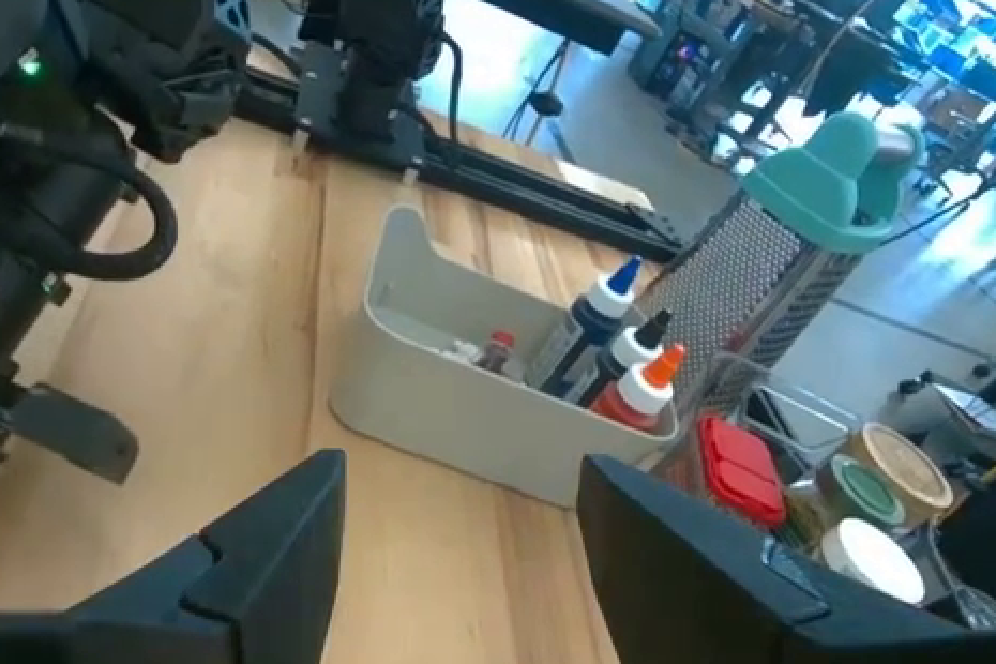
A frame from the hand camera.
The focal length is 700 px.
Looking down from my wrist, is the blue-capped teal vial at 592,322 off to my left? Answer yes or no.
No
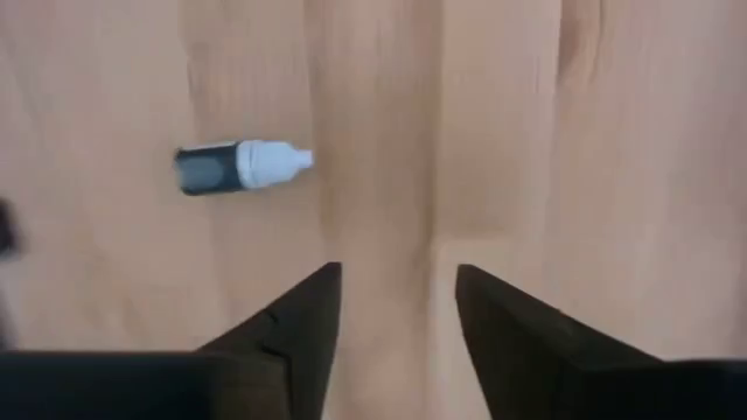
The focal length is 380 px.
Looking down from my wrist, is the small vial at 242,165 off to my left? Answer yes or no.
Yes
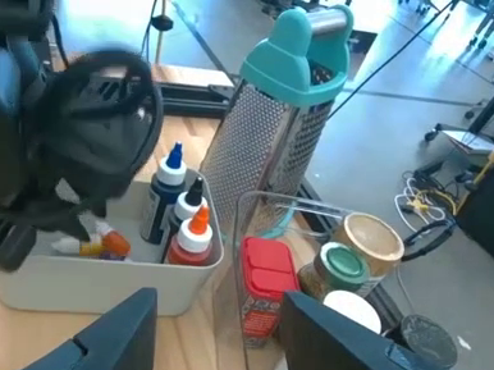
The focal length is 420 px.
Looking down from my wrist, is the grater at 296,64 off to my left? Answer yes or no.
No
